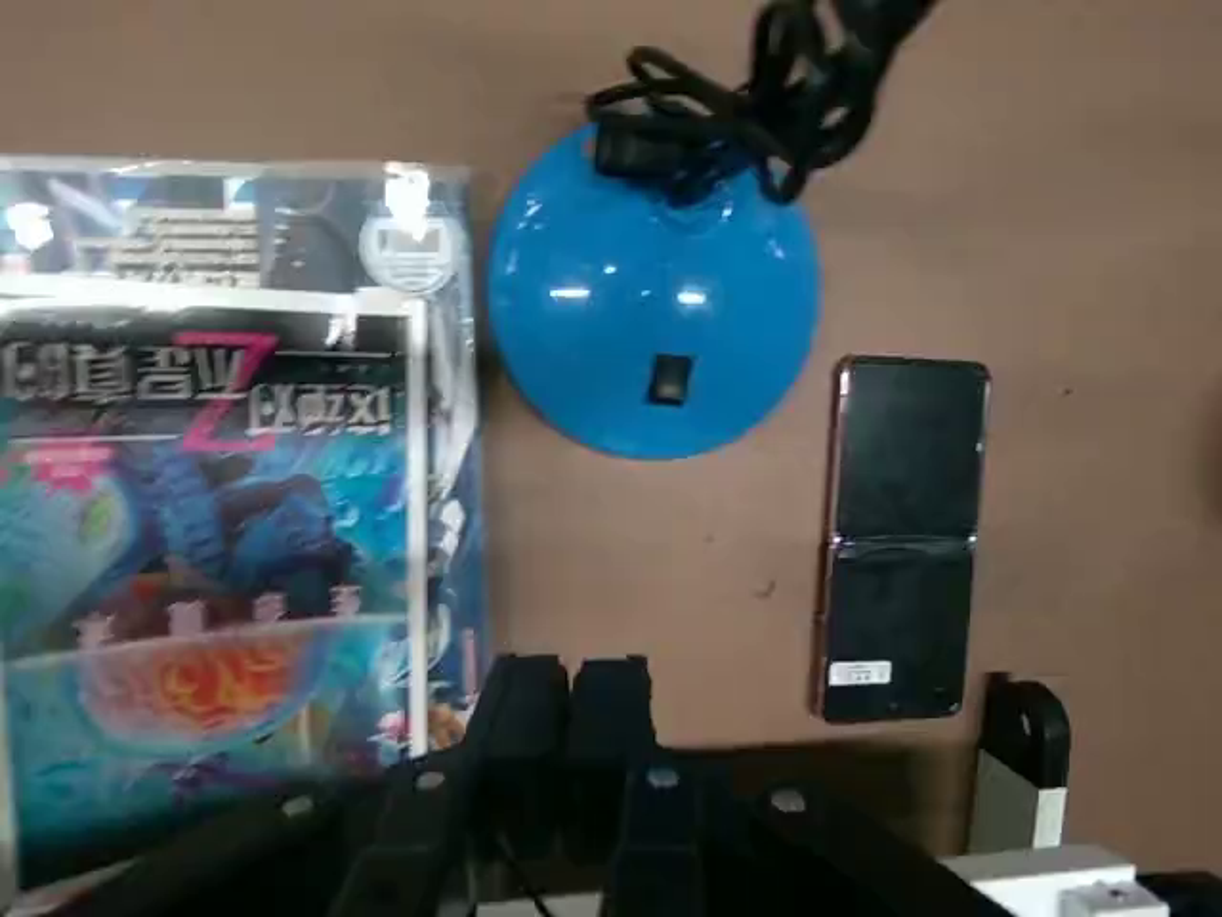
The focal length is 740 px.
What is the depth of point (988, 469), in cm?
34.9
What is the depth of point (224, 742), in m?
0.272
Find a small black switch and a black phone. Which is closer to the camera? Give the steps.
Small black switch: at (669, 386), depth ≈ 27.7 cm
Black phone: at (905, 467), depth ≈ 33.4 cm
Compare the depths: 27.7 < 33.4
Closer to the camera: small black switch
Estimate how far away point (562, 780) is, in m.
0.107
